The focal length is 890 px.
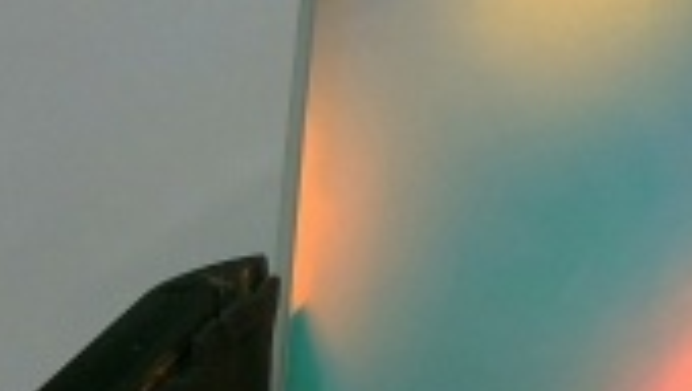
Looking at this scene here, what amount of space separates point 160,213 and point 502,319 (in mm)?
176

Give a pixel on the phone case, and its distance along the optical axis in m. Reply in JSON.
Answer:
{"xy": [604, 303], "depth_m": 0.087}

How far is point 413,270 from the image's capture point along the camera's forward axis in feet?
0.309

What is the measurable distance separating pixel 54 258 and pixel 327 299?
17.2 cm

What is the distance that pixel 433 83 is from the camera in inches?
4.04

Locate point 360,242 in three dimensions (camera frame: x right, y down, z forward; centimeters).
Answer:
(0.2, 0.5, 9.7)

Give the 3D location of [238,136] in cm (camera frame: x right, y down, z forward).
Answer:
(-2.9, -1.6, 26.6)

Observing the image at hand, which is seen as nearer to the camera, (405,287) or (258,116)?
(405,287)

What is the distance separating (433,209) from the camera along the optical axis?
0.316 feet

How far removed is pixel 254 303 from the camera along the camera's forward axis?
9.0 centimetres

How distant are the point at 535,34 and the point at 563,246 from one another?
0.026 metres

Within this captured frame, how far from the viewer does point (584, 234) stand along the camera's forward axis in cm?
9.1

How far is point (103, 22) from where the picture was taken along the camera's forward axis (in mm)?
310

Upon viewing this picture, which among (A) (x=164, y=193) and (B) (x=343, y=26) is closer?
(B) (x=343, y=26)

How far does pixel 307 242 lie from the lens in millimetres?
99

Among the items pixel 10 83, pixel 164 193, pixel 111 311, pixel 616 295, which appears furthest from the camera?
pixel 10 83

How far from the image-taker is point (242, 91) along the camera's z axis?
0.910 feet
